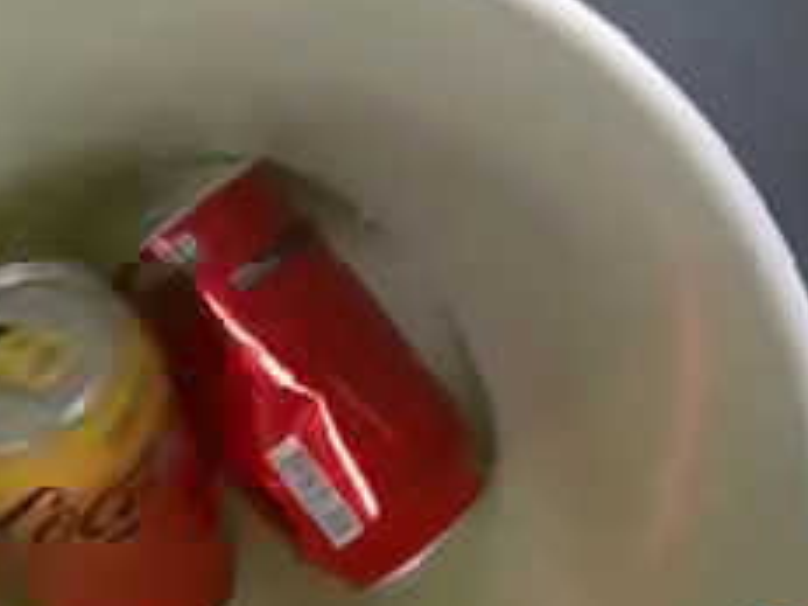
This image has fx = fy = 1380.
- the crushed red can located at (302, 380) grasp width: 61 mm
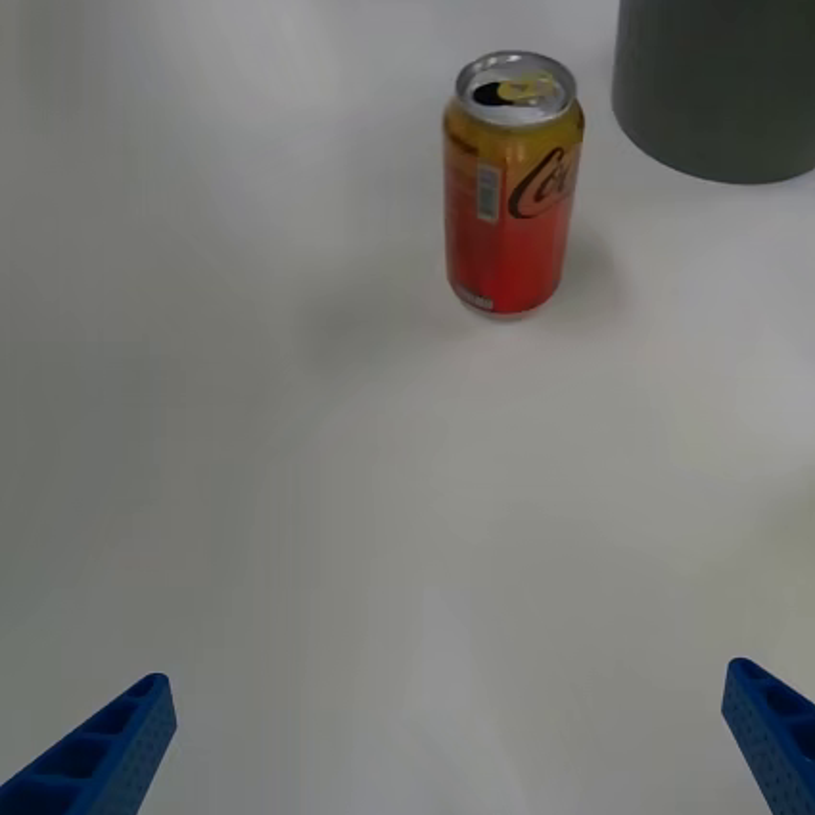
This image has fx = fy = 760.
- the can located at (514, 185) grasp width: 63 mm
